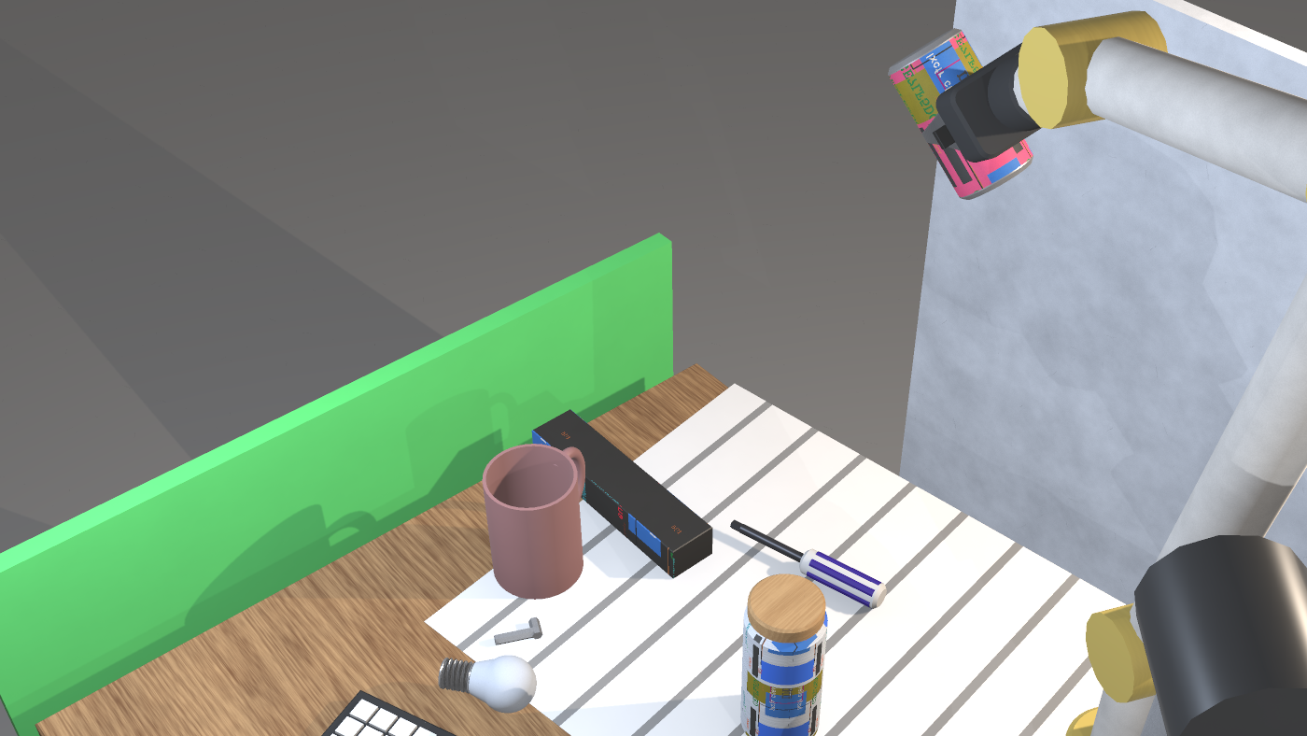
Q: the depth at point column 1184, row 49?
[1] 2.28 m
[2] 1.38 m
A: [2]
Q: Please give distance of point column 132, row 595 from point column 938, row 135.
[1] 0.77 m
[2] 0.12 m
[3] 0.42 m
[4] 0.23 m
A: [1]
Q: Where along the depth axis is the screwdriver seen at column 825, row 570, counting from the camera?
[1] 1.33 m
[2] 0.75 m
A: [1]
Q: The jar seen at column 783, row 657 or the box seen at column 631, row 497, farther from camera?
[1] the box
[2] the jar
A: [1]
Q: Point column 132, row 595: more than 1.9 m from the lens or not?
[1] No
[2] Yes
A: [1]
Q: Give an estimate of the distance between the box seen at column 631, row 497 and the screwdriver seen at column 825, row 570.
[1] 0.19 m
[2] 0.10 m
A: [1]
